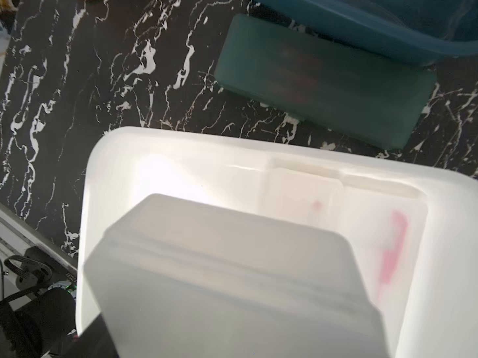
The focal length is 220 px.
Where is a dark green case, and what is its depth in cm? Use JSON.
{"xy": [321, 80], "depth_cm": 21.2}
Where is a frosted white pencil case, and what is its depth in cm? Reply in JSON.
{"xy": [369, 225], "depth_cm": 21.1}
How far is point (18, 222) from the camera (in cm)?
34.0
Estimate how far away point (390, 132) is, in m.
0.200
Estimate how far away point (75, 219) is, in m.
0.314
